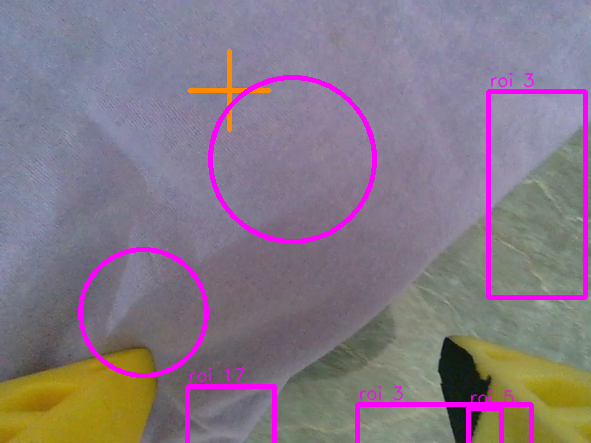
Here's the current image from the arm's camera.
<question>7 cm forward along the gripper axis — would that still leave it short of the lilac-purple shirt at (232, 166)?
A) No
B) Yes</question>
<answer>A</answer>
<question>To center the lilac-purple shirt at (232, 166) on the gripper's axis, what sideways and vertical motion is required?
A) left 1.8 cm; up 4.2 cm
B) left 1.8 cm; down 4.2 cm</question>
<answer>A</answer>
